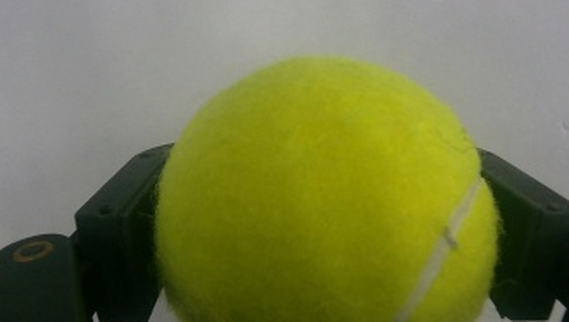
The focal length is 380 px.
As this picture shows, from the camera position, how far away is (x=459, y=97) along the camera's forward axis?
4.71 inches

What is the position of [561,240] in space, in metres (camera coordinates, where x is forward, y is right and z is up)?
(0.072, 0.054, -0.015)

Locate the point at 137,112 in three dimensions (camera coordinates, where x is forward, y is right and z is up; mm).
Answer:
(117, -46, 15)

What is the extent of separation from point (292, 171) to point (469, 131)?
0.080 m

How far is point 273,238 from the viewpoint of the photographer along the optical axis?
0.200 ft

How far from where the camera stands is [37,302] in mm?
56

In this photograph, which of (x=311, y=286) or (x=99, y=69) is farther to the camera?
(x=99, y=69)

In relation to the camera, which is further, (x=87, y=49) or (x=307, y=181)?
(x=87, y=49)

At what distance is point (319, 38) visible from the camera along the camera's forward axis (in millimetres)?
122

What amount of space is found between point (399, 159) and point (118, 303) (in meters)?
0.061

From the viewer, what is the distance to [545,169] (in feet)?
0.384

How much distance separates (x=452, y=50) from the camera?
4.80 inches

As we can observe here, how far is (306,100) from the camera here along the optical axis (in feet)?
0.229

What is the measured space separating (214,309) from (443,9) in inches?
4.56

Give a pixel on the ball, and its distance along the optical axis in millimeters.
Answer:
(325, 219), 61 millimeters

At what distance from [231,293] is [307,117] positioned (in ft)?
0.109

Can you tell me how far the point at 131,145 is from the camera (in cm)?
11.5
